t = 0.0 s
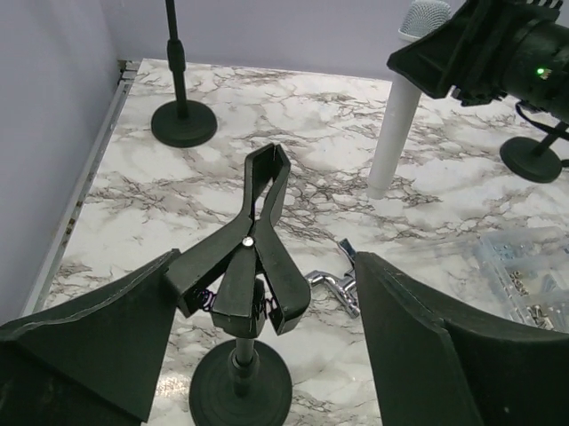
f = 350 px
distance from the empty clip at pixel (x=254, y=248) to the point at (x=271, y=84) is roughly 0.636 m
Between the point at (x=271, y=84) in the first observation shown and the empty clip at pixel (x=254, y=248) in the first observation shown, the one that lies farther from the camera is the point at (x=271, y=84) in the first observation shown.
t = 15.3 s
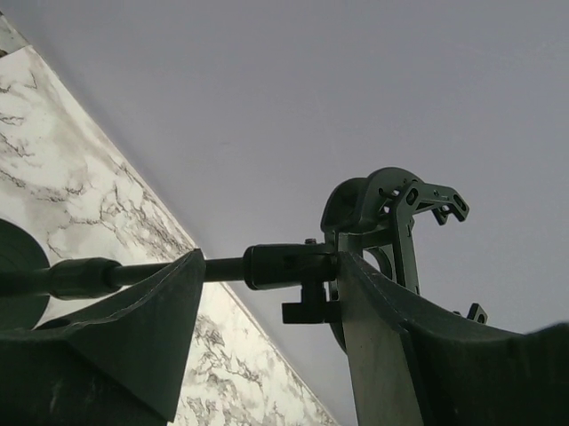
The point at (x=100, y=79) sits 0.351 m from the camera.
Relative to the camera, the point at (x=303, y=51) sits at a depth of 0.293 m.
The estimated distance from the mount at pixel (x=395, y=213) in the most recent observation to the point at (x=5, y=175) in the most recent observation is 0.317 m.
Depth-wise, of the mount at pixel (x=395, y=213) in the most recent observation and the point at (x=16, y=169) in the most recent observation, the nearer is the mount at pixel (x=395, y=213) in the most recent observation.
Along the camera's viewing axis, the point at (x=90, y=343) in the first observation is 0.079 m out.
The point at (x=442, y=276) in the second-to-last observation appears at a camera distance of 0.490 m.
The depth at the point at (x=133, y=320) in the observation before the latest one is 0.101 m.
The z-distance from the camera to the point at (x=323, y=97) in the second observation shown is 0.318 m.
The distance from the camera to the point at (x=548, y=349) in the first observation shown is 0.044 m.
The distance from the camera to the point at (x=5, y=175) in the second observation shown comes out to 0.290 m.
